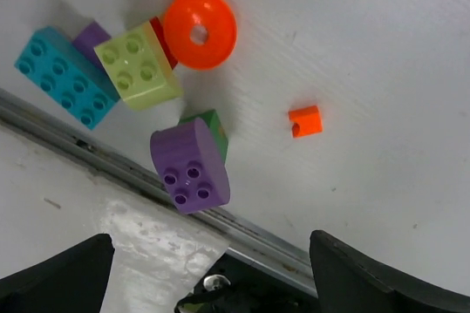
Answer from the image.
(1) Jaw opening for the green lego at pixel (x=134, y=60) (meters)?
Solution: roughly 0.04 m
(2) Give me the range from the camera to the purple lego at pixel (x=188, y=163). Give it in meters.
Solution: roughly 0.21 m
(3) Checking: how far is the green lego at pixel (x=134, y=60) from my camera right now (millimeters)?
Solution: roughly 198 mm
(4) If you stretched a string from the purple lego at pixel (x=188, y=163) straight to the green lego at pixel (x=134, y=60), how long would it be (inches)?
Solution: roughly 3 in
